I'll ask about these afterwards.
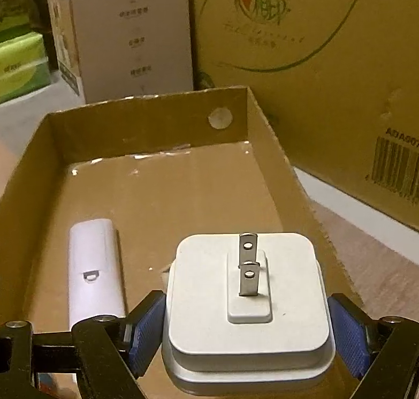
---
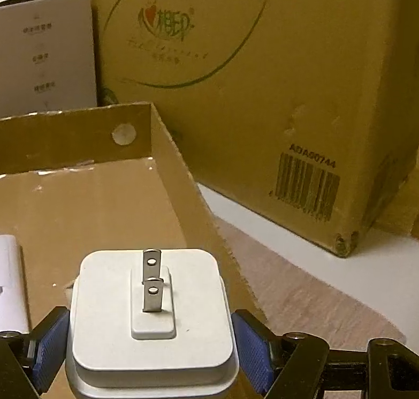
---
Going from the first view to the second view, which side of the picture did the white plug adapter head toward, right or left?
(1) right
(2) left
(2) left
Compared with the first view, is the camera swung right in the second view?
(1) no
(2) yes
(2) yes
